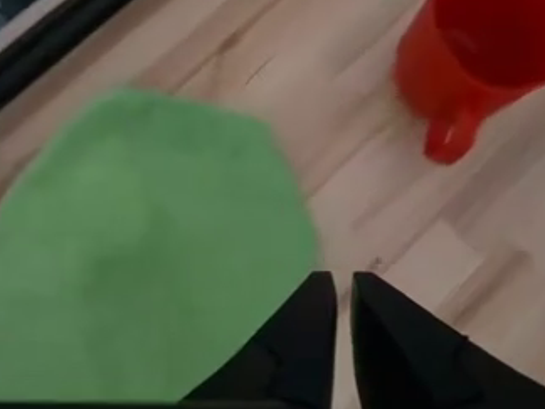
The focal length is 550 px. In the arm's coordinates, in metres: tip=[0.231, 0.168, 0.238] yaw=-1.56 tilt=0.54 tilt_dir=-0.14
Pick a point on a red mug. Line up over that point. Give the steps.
Red mug: pixel (486, 46)
Spot straight below the gripper: (285, 309)
Offset right in the image: about 0.136 m
Offset up in the image: about 0.177 m
Image right, in the arm's axes = (cos(yaw), sin(yaw)) = (cos(-1.56), sin(-1.56)) = (0.011, -1.000)
Image up, in the arm's axes = (-sin(yaw), cos(yaw)) = (1.000, 0.011)
Move = offset right * image right + offset up * image up = 0.136 * (0.011, -1.000) + 0.177 * (1.000, 0.011) = (0.178, -0.134) m
Goal = tip + move = (0.231, 0.168) + (0.178, -0.134) = (0.409, 0.034) m
Length of the move = sqrt(0.178^2 + (-0.134)^2) = 0.223 m
Already lined up (within 0.02 m)? 0.223 >= 0.02, so no
